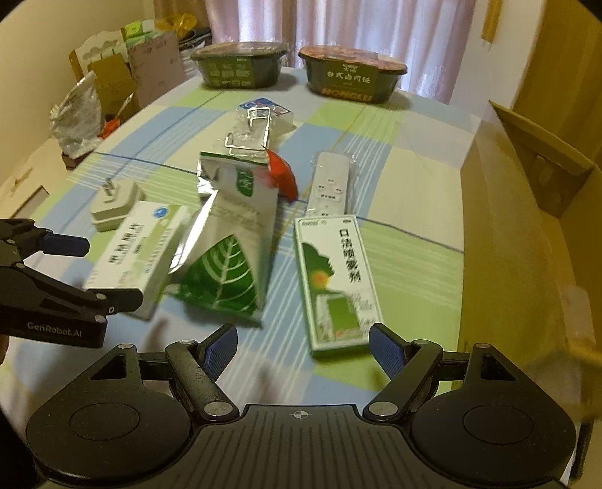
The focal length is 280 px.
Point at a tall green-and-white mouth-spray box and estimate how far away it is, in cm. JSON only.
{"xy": [337, 284], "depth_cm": 21.0}
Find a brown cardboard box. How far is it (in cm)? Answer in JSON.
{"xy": [531, 194], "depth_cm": 14.2}
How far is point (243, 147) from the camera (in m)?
0.336
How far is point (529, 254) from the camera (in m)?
0.135
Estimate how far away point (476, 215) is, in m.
0.259
